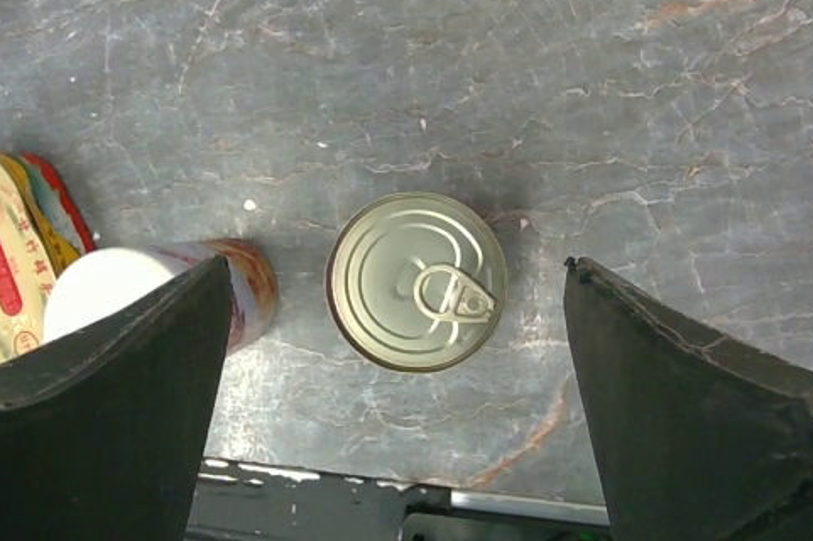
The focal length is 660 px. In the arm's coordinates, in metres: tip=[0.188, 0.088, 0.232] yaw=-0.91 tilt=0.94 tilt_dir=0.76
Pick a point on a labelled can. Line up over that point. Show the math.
Labelled can: at (416, 284)
Where the gripper would land: (436, 261)
Gap right in the image: about -0.009 m
Gap up in the image: about -0.010 m
Image right, in the arm's axes = (cos(yaw), sin(yaw)) = (cos(-0.91), sin(-0.91)) = (0.614, -0.790)
Image up, in the arm's axes = (-sin(yaw), cos(yaw)) = (0.790, 0.614)
Move = gap right * image right + gap up * image up = -0.009 * (0.614, -0.790) + (-0.010) * (0.790, 0.614) = (-0.013, 0.001) m
New position = tip + move = (0.188, 0.088) + (-0.013, 0.001) = (0.175, 0.089) m
Distance to move = sqrt((-0.013)^2 + 0.001^2) = 0.013 m
Lined up before moving (within 0.02 m)? 0.013 < 0.02, so yes
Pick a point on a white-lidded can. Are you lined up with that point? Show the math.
White-lidded can: at (109, 279)
Where the gripper would land: (436, 261)
Gap right in the image: about -0.132 m
Gap up in the image: about -0.007 m
Image right, in the arm's axes = (cos(yaw), sin(yaw)) = (cos(-0.91), sin(-0.91)) = (0.614, -0.790)
Image up, in the arm's axes = (-sin(yaw), cos(yaw)) = (0.790, 0.614)
Move = gap right * image right + gap up * image up = -0.132 * (0.614, -0.790) + (-0.007) * (0.790, 0.614) = (-0.087, 0.100) m
New position = tip + move = (0.188, 0.088) + (-0.087, 0.100) = (0.101, 0.188) m
Distance to move = sqrt((-0.087)^2 + 0.100^2) = 0.133 m
Lined up (within 0.02 m)? 0.133 >= 0.02, so no
